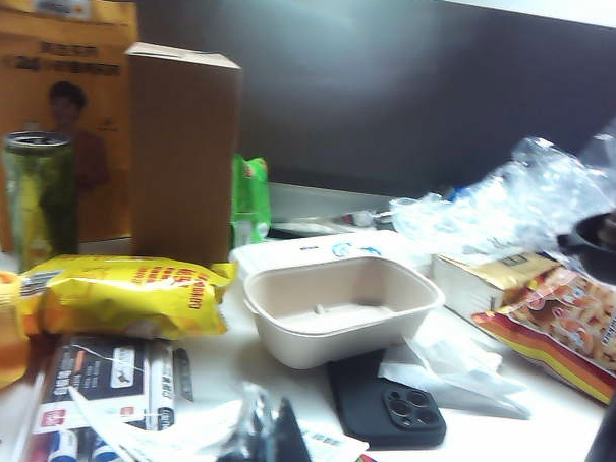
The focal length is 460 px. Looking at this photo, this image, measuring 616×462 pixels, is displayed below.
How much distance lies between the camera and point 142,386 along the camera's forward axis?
1.018ft

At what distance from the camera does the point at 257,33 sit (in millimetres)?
647

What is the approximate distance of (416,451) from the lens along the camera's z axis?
33.2cm

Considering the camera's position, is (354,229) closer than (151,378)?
No

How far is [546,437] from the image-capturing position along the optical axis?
1.187 feet

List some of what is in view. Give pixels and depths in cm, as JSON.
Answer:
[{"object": "beige tray", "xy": [338, 307], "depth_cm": 48.2}]

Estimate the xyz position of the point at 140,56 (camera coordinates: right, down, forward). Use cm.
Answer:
(-13.4, -14.0, 37.4)

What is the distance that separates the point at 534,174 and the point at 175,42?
49.8 centimetres

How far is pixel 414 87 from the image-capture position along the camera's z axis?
0.681 meters

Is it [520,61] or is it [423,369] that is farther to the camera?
[520,61]

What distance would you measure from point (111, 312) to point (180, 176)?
0.135m

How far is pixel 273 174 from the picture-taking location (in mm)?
730

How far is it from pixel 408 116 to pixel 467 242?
0.240 metres

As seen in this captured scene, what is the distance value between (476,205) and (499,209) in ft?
0.098

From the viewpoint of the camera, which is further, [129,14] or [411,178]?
[411,178]

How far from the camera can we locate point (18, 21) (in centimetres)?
45.8

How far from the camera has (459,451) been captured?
0.337 meters

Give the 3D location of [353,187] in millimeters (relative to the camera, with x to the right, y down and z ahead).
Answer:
(74, -70, 743)
